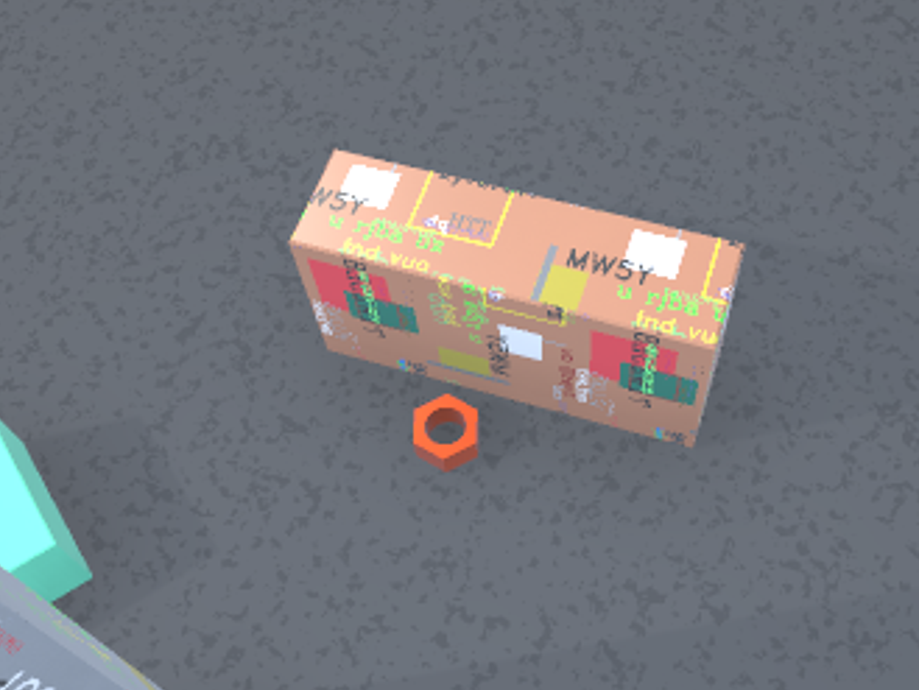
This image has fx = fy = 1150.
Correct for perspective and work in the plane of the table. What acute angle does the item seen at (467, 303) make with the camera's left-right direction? 19 degrees
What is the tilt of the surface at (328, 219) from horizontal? 0 degrees
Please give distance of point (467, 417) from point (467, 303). 4.5 cm
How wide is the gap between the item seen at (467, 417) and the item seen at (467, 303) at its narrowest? 0.8 cm
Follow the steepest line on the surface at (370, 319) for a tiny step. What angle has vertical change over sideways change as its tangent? 90 degrees
